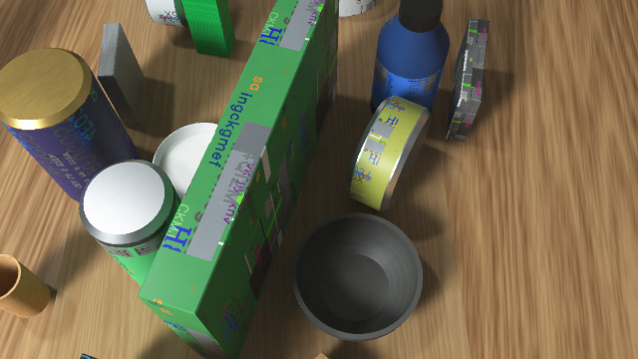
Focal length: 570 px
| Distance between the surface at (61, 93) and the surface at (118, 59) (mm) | 93 millimetres |
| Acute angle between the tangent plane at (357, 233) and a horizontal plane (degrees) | 59° |
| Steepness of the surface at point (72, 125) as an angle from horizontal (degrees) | 90° |
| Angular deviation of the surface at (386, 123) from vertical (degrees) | 87° |
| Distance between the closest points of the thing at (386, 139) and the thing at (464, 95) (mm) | 24 millimetres |
